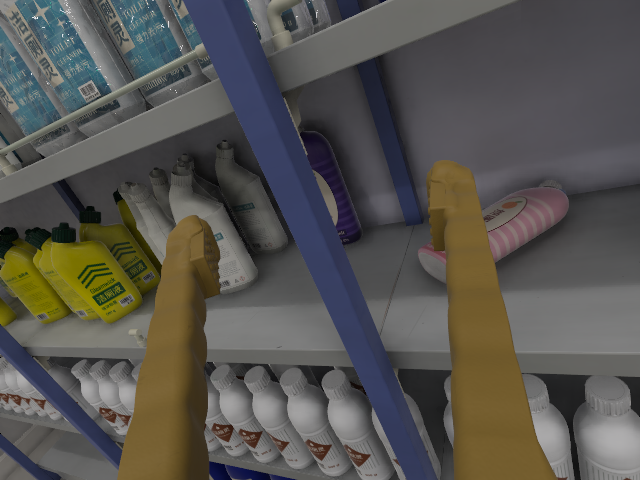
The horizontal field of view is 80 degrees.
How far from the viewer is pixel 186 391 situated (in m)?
0.084

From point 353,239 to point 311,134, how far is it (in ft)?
0.681

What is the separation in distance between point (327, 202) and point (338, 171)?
5.9 centimetres

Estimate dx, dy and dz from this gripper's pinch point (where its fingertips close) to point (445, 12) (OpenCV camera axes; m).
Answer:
(0.085, -0.140, 0.080)

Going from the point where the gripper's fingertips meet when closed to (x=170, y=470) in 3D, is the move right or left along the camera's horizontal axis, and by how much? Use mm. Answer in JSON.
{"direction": "left", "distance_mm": 25}

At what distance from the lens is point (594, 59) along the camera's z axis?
493 millimetres

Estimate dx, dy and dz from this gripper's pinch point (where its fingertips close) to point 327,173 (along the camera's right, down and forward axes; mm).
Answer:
(14, -103, 484)

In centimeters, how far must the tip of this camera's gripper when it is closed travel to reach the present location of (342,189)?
51.1

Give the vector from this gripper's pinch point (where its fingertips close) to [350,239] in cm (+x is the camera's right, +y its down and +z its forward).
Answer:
(5.8, 1.1, 54.1)

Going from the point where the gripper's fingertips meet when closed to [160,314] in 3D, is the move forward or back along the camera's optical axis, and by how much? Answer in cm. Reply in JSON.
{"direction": "back", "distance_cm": 6.2}

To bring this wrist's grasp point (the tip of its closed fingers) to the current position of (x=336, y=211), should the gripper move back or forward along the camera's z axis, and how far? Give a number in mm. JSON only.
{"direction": "forward", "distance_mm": 516}

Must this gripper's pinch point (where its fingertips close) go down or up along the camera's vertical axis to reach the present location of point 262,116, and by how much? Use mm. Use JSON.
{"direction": "up", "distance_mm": 87}

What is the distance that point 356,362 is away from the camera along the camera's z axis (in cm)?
43.3

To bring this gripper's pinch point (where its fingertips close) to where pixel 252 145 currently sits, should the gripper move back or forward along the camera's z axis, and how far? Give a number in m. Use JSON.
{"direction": "forward", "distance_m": 0.150}

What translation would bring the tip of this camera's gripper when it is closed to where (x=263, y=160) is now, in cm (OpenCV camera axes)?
(-4.8, -5.7, 15.5)

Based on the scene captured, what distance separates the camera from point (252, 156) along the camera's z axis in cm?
76.4

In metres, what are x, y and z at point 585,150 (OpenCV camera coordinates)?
(0.388, -0.131, 0.552)

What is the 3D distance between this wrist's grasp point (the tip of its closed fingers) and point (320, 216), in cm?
17.9

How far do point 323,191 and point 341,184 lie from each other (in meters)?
0.034

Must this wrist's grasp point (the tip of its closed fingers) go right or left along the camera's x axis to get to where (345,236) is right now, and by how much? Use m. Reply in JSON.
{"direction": "right", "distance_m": 0.049}
